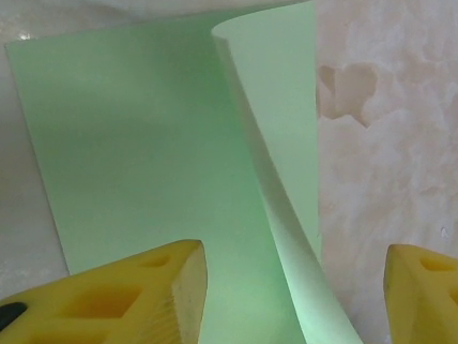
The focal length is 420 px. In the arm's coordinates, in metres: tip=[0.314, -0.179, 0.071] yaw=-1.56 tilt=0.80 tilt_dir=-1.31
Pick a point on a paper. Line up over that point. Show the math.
Paper: pixel (141, 146)
Spot straight below the gripper: (169, 182)
Gap right in the image ≈ -0.007 m
Gap up in the image ≈ 0.014 m
Image right, in the arm's axes = (cos(yaw), sin(yaw)) = (cos(-1.56), sin(-1.56)) = (0.011, -1.000)
Image up, in the arm's axes = (-sin(yaw), cos(yaw)) = (1.000, 0.011)
Move = gap right × image right + gap up × image up = -0.007 × (0.011, -1.000) + 0.014 × (1.000, 0.011) = (0.014, 0.007) m
Goal = tip + move = (0.314, -0.179) + (0.014, 0.007) = (0.328, -0.172) m
Length of the move = √(0.014² + 0.007²) = 0.016 m
Lined up before the move (within 0.02 m)? 0.016 < 0.02, so yes
